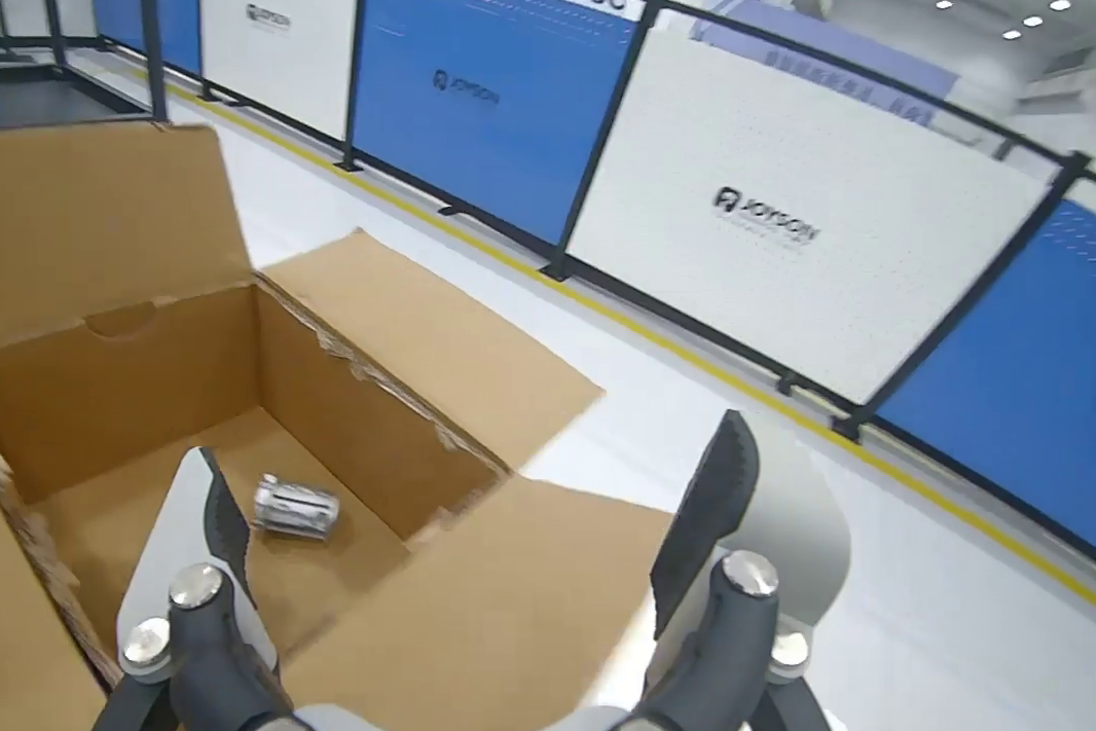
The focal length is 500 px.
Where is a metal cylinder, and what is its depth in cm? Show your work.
Position in the image: (296, 506)
Endpoints: (253, 499), (336, 524)
Size in pixels = sqrt((336 - 253)**2 + (524 - 499)**2) = 87 px
Actual size ~ 6.8 cm
Depth = focal length * actual size / size in pixels = 500 * 6.8 / 87 = 39.1 cm
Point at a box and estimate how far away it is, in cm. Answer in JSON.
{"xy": [100, 368], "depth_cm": 37.9}
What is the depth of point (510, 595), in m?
0.247
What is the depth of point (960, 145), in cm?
152.2
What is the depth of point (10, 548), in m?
0.215
